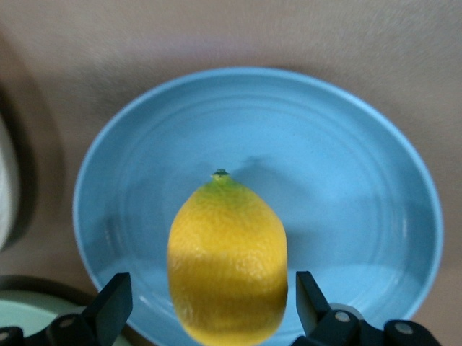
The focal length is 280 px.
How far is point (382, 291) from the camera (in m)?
0.164
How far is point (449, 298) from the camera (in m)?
0.181
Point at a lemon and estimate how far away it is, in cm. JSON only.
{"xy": [227, 260], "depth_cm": 12.2}
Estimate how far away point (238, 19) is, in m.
0.139
